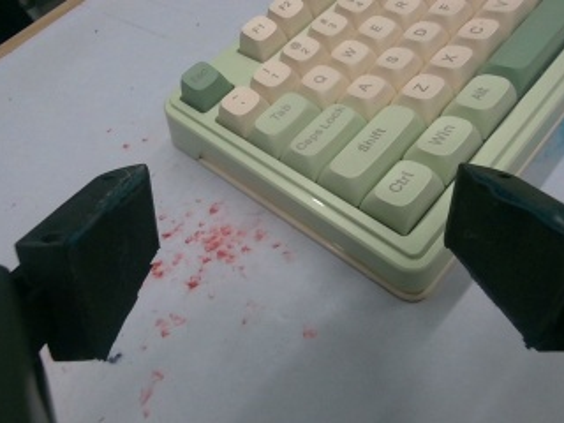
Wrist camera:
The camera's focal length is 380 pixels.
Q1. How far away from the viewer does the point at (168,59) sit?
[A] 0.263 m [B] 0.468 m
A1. A

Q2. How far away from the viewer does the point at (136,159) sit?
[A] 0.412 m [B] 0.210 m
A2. B

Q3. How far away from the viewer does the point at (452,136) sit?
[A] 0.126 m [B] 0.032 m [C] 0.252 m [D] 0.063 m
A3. A

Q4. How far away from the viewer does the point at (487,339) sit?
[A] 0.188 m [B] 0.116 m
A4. B

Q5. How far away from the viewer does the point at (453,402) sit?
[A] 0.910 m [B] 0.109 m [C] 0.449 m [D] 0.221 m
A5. B

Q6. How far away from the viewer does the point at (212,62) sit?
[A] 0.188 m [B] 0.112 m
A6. A

